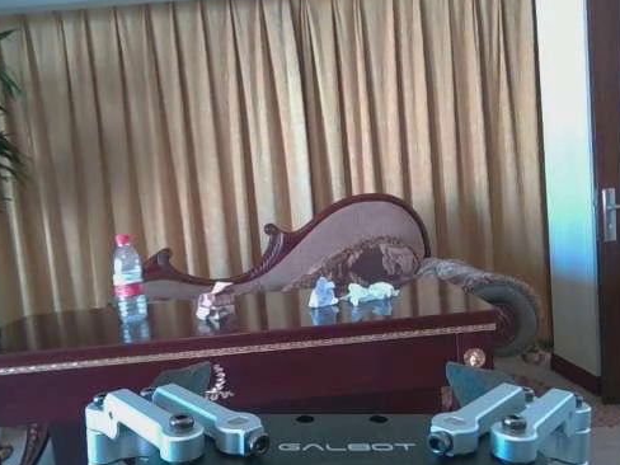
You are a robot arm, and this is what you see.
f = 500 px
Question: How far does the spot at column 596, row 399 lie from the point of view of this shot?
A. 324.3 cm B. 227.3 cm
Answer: B

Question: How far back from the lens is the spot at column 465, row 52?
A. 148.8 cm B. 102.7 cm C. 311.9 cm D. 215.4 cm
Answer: C

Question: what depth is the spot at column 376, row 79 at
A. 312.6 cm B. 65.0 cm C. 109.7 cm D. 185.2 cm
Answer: A

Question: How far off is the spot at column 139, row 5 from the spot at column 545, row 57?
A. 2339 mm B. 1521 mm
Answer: A

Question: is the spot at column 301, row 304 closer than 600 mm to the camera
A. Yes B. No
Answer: B

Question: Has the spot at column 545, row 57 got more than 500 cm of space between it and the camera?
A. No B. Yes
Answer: A

